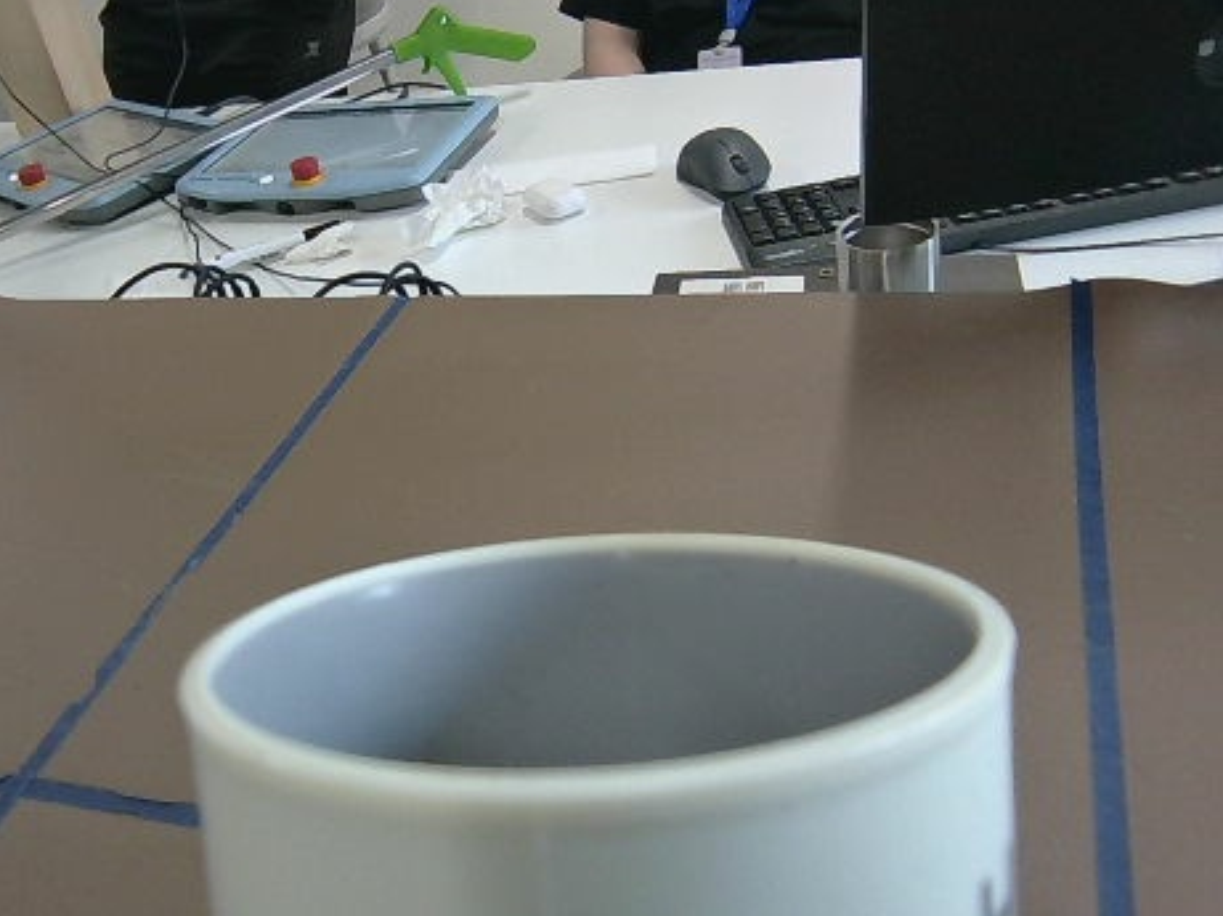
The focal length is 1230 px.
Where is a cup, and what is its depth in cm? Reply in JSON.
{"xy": [619, 792], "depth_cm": 11.8}
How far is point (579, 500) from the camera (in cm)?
58.4
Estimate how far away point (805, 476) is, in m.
0.57
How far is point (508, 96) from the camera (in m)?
1.41
